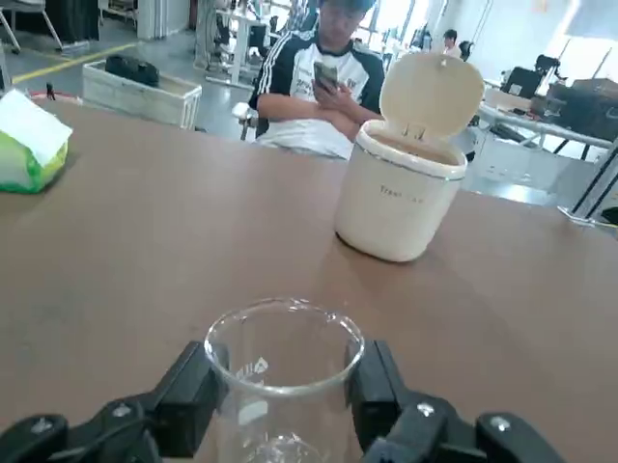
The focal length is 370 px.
### What's the camera depth reading for the point at (34,249)? Measure in cm. Leave out the unit.
33.6

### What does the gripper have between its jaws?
A clear drinking glass

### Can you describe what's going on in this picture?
A black gripper has a clear glass between its jaws at a brown table with an open cream-colored bin and a green package on it, while someone sits across the table looking at a phone in a workspace.

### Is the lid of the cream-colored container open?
Yes, its lid is flipped up.

